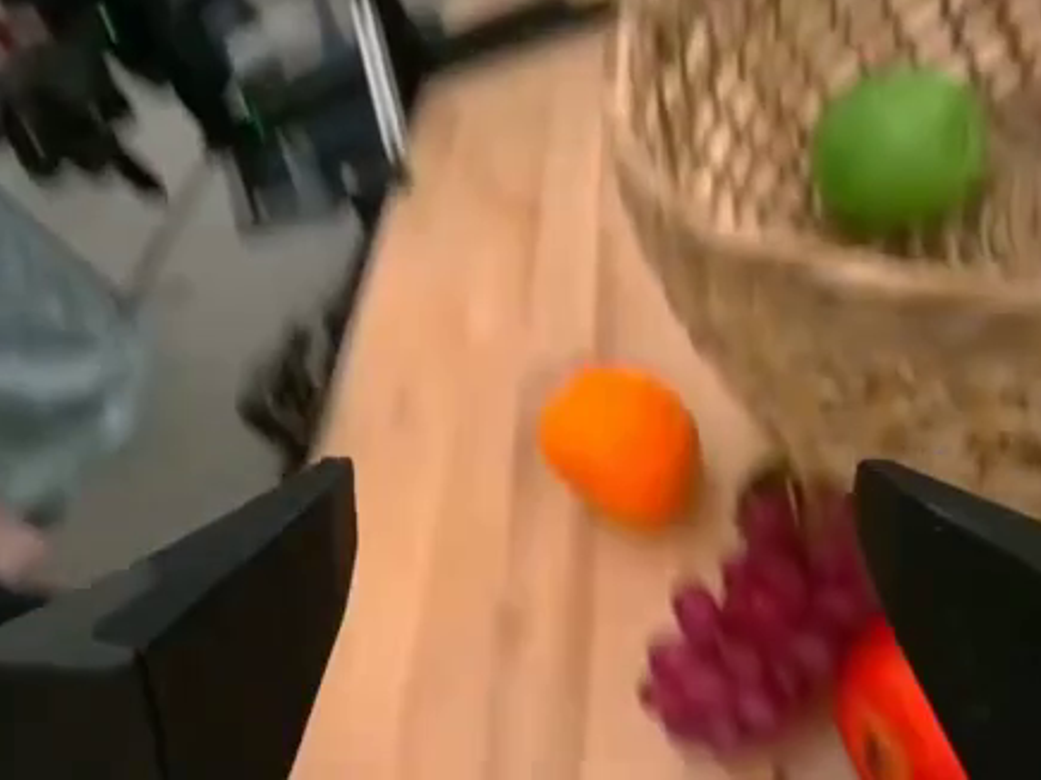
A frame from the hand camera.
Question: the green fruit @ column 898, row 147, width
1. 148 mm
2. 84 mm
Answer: 2. 84 mm

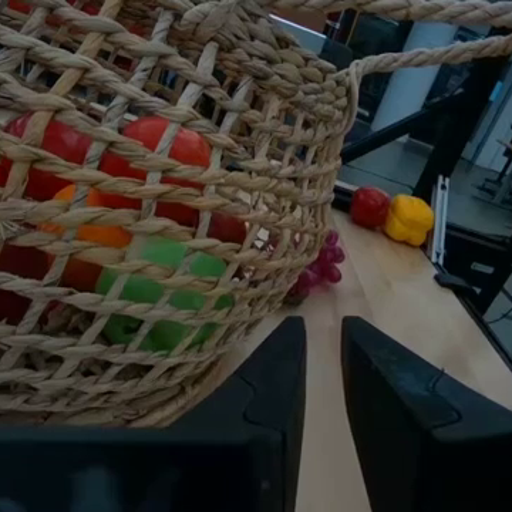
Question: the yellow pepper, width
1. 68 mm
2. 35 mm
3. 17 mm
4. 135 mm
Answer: 1. 68 mm

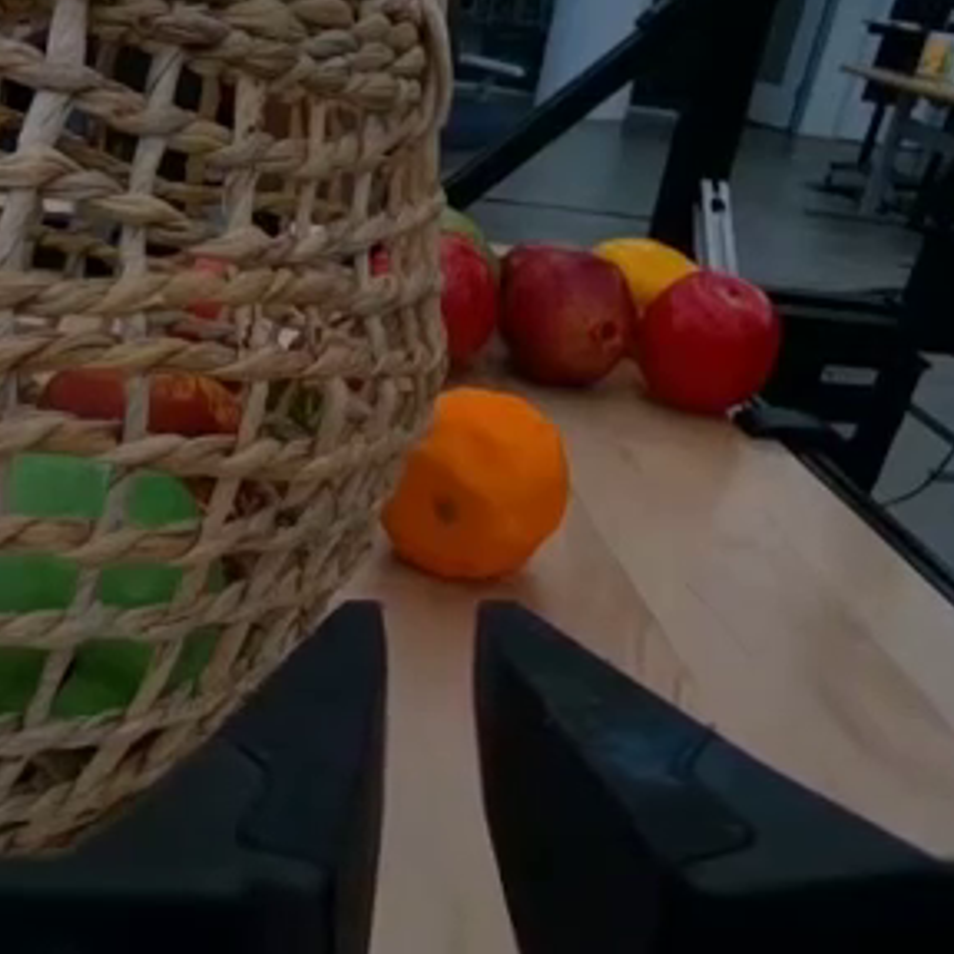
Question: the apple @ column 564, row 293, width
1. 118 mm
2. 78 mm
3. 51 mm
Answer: 2. 78 mm

